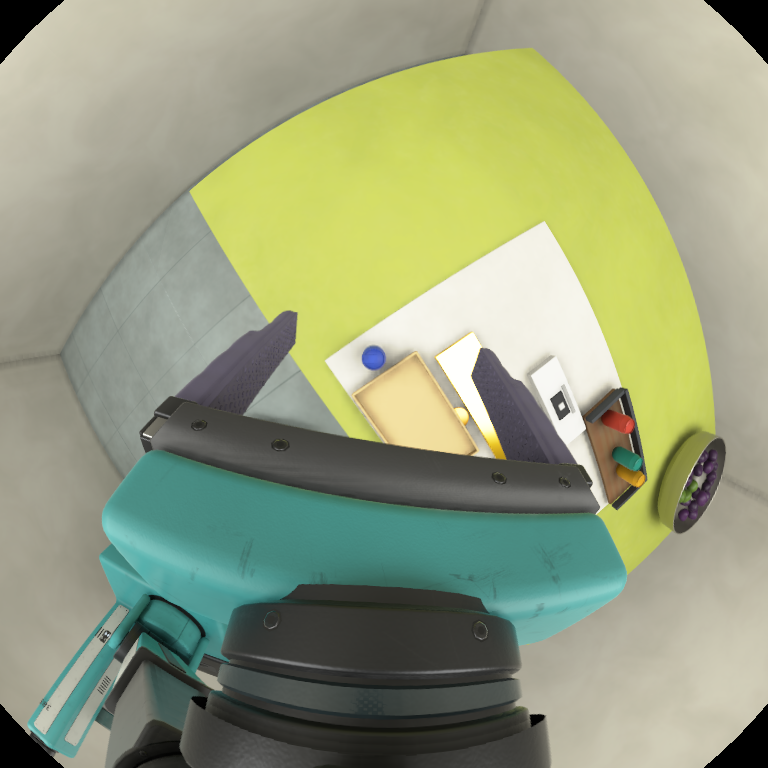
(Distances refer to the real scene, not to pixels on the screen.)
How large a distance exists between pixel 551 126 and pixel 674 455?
1.055 m

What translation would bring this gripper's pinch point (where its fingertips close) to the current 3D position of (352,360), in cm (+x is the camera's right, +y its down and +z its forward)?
(-6.1, -1.6, 35.4)

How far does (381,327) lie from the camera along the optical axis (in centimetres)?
55.3

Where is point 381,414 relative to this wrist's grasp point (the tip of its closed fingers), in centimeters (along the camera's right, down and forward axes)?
(-0.7, 8.5, 36.1)

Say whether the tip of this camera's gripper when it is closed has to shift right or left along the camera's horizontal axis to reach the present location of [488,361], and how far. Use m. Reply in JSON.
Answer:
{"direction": "right", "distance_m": 0.065}

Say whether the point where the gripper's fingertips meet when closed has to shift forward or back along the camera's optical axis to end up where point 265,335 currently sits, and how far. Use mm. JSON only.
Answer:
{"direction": "back", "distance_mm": 54}

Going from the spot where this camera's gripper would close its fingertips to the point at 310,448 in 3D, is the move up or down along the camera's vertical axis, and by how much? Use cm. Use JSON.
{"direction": "down", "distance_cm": 4.4}

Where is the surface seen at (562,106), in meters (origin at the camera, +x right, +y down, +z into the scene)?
(0.493, -0.766, 0.469)

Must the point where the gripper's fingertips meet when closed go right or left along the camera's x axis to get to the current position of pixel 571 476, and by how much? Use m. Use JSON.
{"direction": "right", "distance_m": 0.057}

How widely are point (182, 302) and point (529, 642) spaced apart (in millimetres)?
1619

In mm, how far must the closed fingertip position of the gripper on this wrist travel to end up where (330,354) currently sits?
372

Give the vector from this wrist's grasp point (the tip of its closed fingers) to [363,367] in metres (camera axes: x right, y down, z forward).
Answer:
(-0.041, -0.003, 0.357)

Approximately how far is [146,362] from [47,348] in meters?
0.930

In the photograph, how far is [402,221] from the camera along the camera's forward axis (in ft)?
1.722

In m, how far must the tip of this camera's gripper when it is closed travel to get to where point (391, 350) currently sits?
0.356

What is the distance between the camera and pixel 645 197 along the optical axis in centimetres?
51.6

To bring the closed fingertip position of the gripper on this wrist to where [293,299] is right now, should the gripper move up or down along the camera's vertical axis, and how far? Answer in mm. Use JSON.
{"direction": "up", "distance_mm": 134}

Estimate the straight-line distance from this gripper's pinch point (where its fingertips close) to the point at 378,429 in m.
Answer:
0.372

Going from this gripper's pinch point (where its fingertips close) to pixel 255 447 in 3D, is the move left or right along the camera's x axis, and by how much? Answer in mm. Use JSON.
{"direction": "left", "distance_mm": 34}

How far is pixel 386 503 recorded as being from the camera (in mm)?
64
